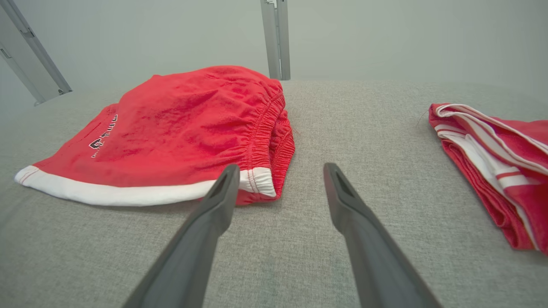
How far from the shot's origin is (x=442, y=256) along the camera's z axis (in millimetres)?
144

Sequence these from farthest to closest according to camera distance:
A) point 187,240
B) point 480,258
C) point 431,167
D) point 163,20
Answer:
point 163,20
point 431,167
point 480,258
point 187,240

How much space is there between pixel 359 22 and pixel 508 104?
0.389 metres

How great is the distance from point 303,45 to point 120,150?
0.556m

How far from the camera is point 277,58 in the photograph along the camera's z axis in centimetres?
64.7

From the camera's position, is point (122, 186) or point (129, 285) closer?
point (129, 285)

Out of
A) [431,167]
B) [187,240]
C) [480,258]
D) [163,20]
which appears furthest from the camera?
[163,20]

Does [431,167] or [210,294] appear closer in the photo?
[210,294]

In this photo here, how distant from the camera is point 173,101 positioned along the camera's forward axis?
232 mm

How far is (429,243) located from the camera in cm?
15.1

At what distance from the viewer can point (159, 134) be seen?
0.770 ft

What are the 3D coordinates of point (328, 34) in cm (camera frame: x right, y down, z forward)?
(15.2, -32.9, 57.4)

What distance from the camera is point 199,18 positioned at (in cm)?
61.1

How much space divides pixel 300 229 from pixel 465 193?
14.8cm

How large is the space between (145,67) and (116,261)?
31.18 inches

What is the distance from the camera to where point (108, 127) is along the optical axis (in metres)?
0.273

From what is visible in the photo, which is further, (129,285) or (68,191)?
(68,191)

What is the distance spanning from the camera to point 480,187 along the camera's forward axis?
17.3cm

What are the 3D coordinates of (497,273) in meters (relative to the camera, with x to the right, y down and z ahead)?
(0.152, 0.082, 0.132)

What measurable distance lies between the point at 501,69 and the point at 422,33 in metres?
0.223

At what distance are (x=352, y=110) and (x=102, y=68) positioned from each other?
3.176 feet

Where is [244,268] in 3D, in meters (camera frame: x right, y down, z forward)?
(-0.021, 0.085, 0.153)

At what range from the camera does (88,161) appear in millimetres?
233
